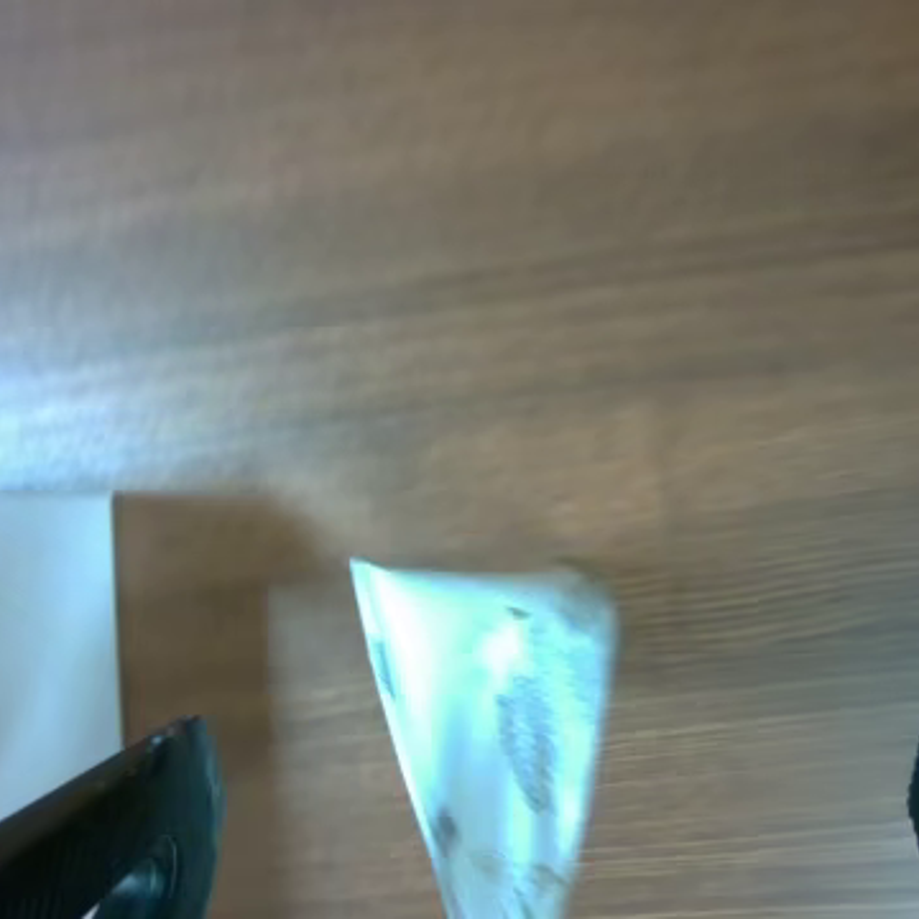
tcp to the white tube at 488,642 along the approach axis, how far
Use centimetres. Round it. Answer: 19 centimetres.
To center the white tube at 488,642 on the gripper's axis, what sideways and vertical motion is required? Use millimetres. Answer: Left 39 millimetres / down 127 millimetres.
